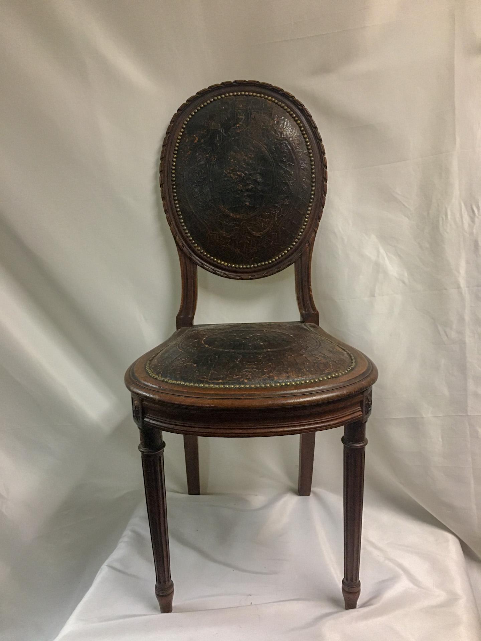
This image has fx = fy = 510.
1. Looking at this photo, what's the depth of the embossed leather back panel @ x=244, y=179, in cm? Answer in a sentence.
The z-distance from the camera to the embossed leather back panel @ x=244, y=179 is 100.4 cm.
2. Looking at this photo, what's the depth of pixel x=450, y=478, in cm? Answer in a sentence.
The z-distance from the camera to pixel x=450, y=478 is 109.5 cm.
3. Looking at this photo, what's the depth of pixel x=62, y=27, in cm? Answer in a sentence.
The z-distance from the camera to pixel x=62, y=27 is 101.7 cm.
